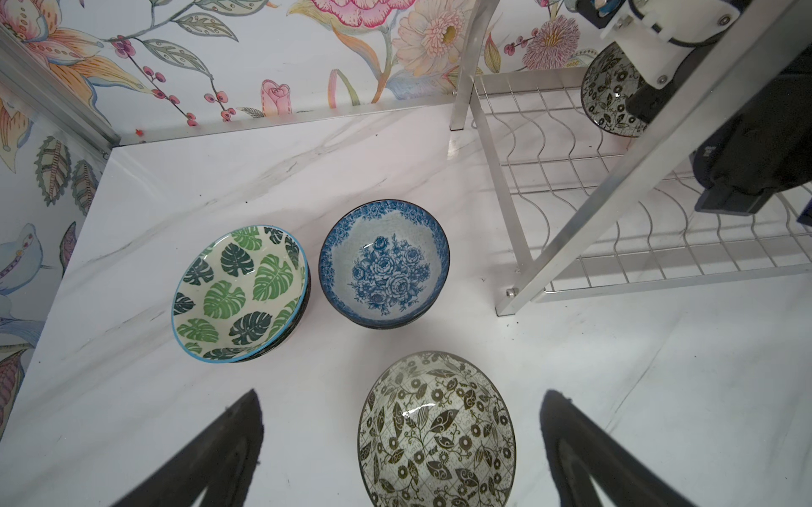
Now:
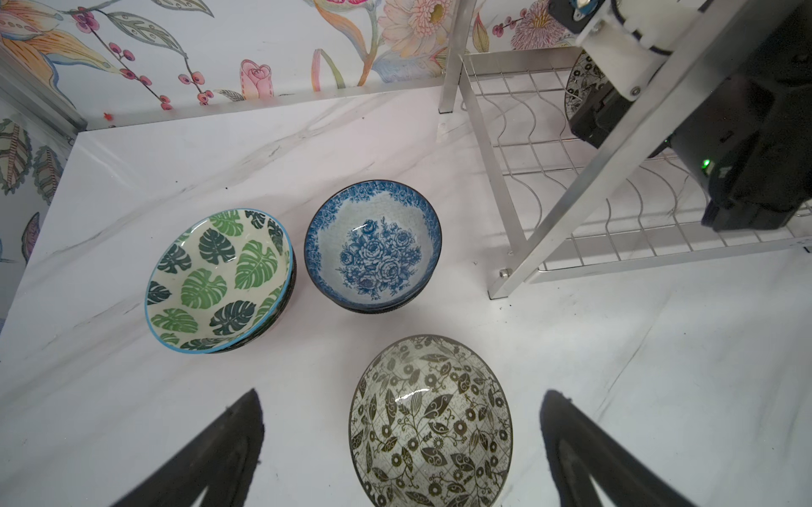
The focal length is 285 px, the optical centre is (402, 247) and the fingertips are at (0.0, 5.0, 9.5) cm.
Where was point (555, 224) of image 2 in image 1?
[567, 242]
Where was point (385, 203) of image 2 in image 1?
[396, 221]
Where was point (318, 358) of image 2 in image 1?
[329, 370]
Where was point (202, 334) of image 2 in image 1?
[222, 343]
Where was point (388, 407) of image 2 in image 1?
[395, 419]
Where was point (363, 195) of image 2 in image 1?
[375, 214]
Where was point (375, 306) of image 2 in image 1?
[384, 322]
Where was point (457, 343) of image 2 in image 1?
[463, 360]
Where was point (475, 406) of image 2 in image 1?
[480, 423]
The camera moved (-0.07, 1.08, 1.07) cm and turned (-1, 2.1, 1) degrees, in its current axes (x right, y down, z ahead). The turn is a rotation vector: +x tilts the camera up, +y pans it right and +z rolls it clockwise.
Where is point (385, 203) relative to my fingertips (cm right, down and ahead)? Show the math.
In image 1: (396, 221)
Lens distortion: small, but non-square pixels can throw off triangulation
Depth ~ 27.9 cm
Right of the camera ~ -1.7 cm
Down from the camera ~ -4.0 cm
Offset = (right, down, depth) - fingertips = (-1.7, -4.0, 27.9) - (0.0, 5.0, 9.5) = (-1.7, -9.0, 18.4) cm
Between the fingers? no
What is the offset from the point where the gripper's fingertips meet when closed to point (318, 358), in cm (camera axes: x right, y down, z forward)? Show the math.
In image 1: (329, 370)
Lens distortion: small
Corrected for the turn = (329, 370) rotated by (1, -2.1, -1) degrees = (320, 367)
Parallax in y = 367 - 358 = 9 px, too small to triangulate
Depth ~ 27.1 cm
Right of the camera ~ -8.0 cm
Down from the camera ~ 9.9 cm
Offset = (right, down, depth) - fingertips = (-8.0, 9.9, 27.1) - (0.0, 5.0, 9.5) = (-8.0, 4.9, 17.6) cm
Between the fingers? no
